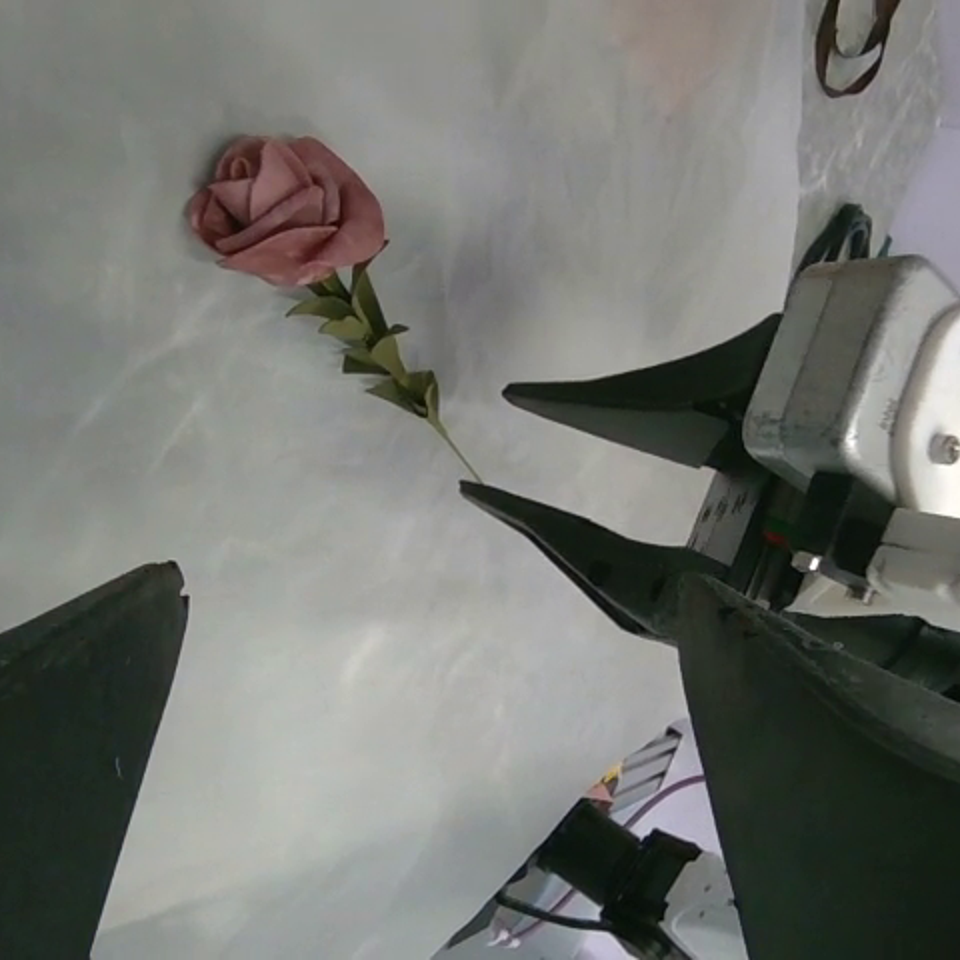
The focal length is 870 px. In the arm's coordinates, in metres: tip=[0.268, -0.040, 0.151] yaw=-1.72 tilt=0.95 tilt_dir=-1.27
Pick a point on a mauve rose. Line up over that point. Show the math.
Mauve rose: at (285, 215)
Spot straight below the gripper: (16, 375)
Gap right in the image ≈ 0.066 m
Gap up in the image ≈ 0.035 m
Image right, in the arm's axes = (cos(yaw), sin(yaw)) = (cos(-1.72), sin(-1.72)) = (-0.149, -0.989)
Image up, in the arm's axes = (-sin(yaw), cos(yaw)) = (0.989, -0.149)
Move = gap right × image right + gap up × image up = 0.066 × (-0.149, -0.989) + 0.035 × (0.989, -0.149) = (0.025, -0.070) m
Goal = tip + move = (0.268, -0.040) + (0.025, -0.070) = (0.293, -0.110) m
Length of the move = √(0.025² + (-0.070)²) = 0.074 m
Lined up before moving (within 0.02 m)? 0.074 ≥ 0.02, so no
